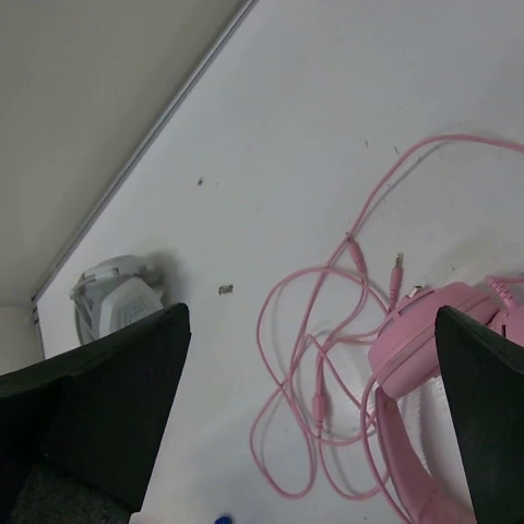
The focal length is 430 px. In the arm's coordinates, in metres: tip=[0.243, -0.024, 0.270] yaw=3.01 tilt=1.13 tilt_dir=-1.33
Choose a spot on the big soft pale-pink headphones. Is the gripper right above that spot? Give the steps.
Big soft pale-pink headphones: at (403, 360)
Spot straight below the gripper: (515, 316)
Gap right in the picture ≈ -0.050 m
Gap up in the picture ≈ -0.031 m
Picture right, in the arm's axes = (cos(yaw), sin(yaw)) = (cos(3.01), sin(3.01)) = (-0.991, 0.131)
Picture up, in the arm's axes = (-sin(yaw), cos(yaw)) = (-0.131, -0.991)
Move = gap right × picture right + gap up × picture up = -0.050 × (-0.991, 0.131) + (-0.031) × (-0.131, -0.991) = (0.054, 0.024) m
Target = tip + move = (0.243, -0.024) + (0.054, 0.024) = (0.297, 0.000) m
Distance to move = √(0.054² + 0.024²) = 0.059 m
Lined up (within 0.02 m)? 0.059 ≥ 0.02, so no
